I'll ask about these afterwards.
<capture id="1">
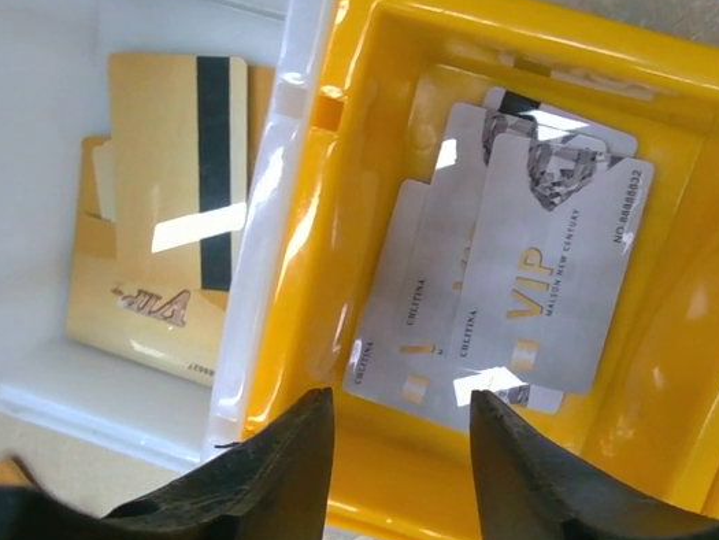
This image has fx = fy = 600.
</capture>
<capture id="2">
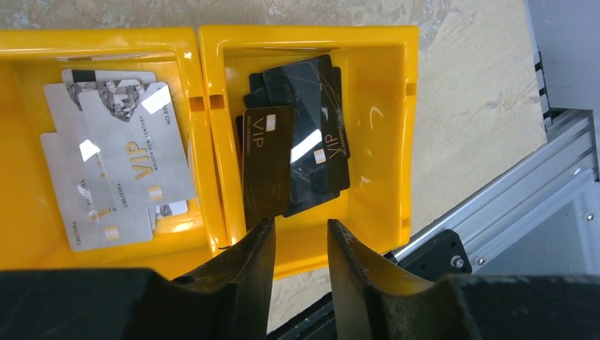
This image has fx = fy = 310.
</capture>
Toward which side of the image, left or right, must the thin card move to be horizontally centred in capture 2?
right
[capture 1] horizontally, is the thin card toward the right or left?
right
